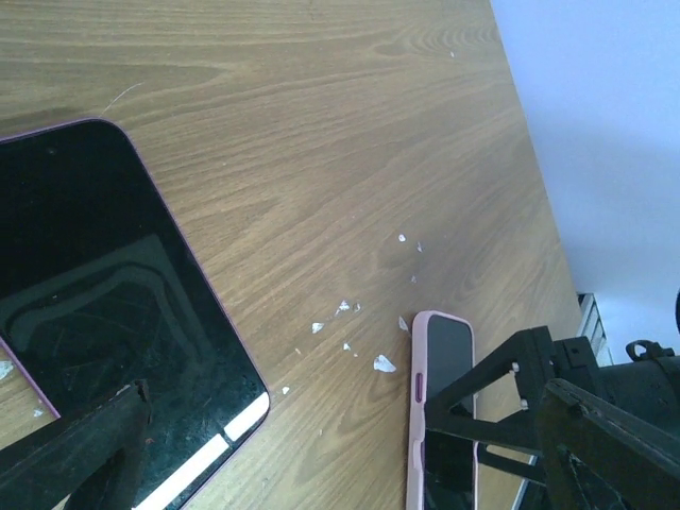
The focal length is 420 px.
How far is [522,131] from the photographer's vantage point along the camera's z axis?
20.67 inches

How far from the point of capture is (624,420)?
0.071 metres

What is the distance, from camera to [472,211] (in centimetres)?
39.1

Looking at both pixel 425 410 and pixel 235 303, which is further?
pixel 425 410

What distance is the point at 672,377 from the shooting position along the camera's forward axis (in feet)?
0.729

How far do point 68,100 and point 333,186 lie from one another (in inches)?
5.62

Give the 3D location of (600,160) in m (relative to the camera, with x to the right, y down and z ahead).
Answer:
(0.354, -0.133, 0.557)

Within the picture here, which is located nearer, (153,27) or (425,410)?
(153,27)

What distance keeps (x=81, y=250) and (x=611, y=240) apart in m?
0.660

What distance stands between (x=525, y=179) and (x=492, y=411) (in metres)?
0.288

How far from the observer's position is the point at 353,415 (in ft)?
0.801

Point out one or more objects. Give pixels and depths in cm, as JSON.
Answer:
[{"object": "pink-cased phone", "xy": [438, 362], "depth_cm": 29.0}, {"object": "dark phone", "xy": [97, 288], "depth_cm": 14.9}]

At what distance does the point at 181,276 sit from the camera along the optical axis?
17.2 cm

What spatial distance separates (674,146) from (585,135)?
0.318 ft

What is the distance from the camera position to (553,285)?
1.733 ft

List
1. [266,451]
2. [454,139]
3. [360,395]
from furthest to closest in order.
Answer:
[454,139]
[360,395]
[266,451]

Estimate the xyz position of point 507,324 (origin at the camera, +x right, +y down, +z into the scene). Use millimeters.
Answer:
(168, 65, 413)

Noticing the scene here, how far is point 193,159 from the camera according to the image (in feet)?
0.634
